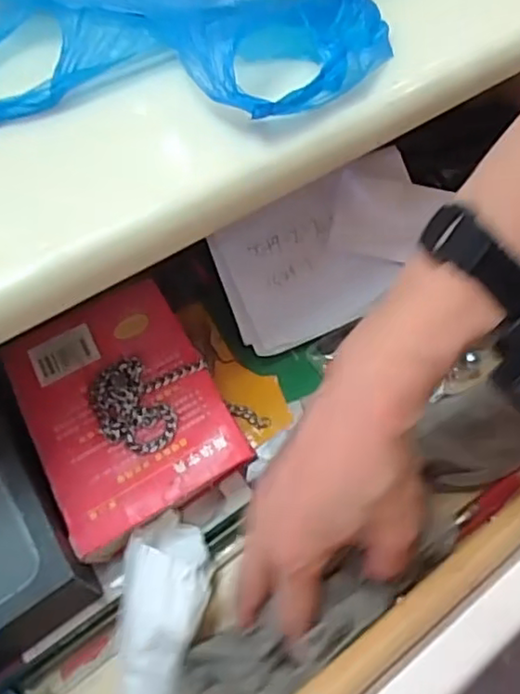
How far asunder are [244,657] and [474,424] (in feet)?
0.611

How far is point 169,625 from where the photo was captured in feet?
1.072

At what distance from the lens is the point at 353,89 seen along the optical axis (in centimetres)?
29.1

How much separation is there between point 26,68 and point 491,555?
339 mm

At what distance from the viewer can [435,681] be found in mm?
219

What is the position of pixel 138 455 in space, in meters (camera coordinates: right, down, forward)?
(-0.063, 0.055, 0.350)

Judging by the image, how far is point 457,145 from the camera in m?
0.485

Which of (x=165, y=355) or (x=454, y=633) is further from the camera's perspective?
(x=165, y=355)

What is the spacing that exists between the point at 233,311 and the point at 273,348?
1.40 inches

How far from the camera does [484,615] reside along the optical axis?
227 mm

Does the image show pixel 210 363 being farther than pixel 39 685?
Yes

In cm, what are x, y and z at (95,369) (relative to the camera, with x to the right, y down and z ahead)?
(-9.3, 1.1, 37.4)

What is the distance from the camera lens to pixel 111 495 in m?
0.343

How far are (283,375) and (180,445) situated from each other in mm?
86

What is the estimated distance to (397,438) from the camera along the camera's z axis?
0.263m

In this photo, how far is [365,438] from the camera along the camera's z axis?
263mm

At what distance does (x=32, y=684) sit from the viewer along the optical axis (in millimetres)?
354

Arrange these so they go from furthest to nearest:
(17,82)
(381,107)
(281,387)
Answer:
(281,387) > (17,82) > (381,107)

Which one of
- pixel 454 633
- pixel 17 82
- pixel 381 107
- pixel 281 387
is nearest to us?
pixel 454 633

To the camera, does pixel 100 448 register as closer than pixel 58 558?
No

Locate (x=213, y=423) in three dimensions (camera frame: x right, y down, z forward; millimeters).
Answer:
(-24, 40, 354)

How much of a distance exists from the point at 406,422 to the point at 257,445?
145 millimetres

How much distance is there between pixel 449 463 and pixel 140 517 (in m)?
0.178
